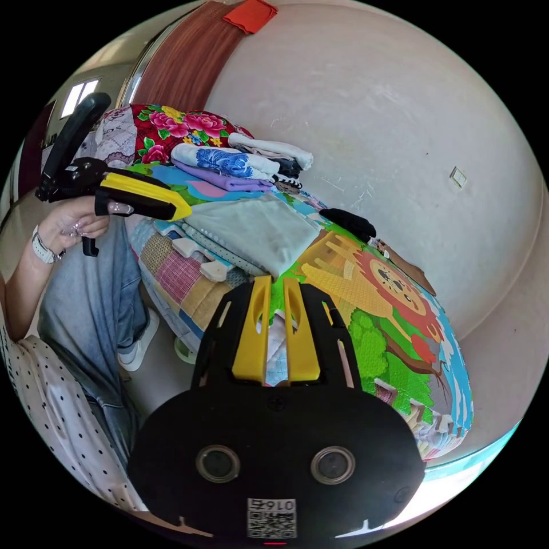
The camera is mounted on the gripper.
When the spot at 297,201 and the spot at 263,269 are compared by camera distance, the farther is the spot at 297,201.
When the spot at 161,312 and the spot at 350,319 are compared by camera distance, the farther is the spot at 161,312.
When the spot at 219,358 and the spot at 388,397 are compared by camera distance, the farther is the spot at 388,397.
